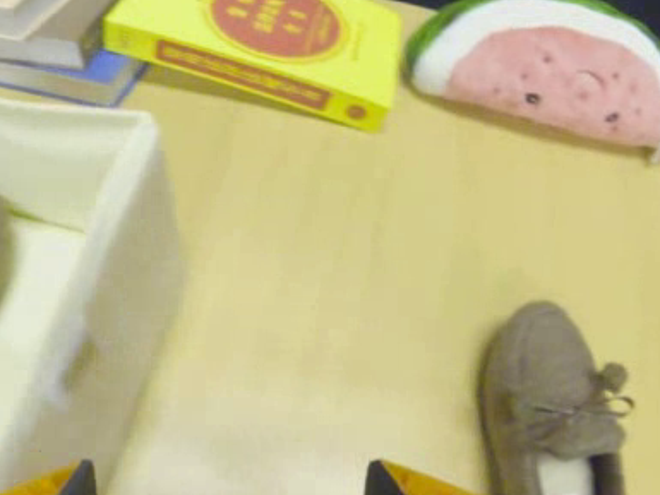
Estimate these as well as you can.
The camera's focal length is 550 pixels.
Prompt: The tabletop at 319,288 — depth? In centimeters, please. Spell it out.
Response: Forty centimetres.

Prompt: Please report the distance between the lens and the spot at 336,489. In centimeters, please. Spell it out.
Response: Thirty-two centimetres.

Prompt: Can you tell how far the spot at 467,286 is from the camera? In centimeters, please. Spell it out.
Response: Forty-two centimetres.

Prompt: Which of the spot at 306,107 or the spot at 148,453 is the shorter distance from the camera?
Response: The spot at 148,453.

